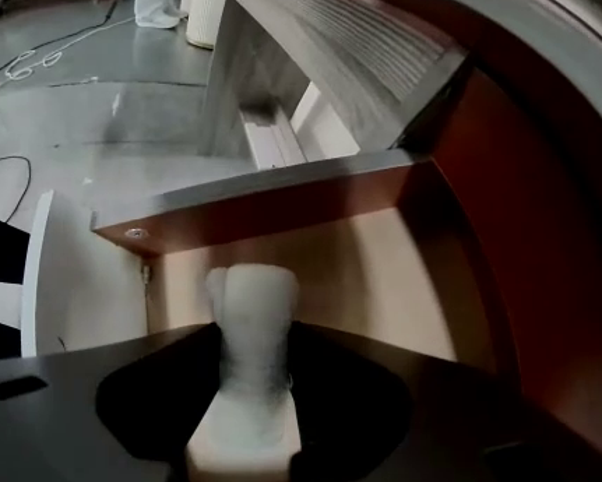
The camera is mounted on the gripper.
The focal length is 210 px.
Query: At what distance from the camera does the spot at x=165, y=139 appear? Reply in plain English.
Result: Its depth is about 660 mm.
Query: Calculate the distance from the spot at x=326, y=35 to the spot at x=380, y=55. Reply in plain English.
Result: Best guess: 62 mm.
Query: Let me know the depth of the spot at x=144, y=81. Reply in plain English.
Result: That's 458 mm.
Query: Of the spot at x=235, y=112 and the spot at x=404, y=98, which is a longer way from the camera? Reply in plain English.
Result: Probably the spot at x=235, y=112.
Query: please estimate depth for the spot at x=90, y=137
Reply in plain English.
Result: Depth: 494 mm.
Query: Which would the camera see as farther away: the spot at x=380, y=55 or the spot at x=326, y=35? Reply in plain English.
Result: Looks like the spot at x=326, y=35.
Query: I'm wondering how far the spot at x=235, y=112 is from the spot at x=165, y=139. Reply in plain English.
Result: It's about 316 mm.
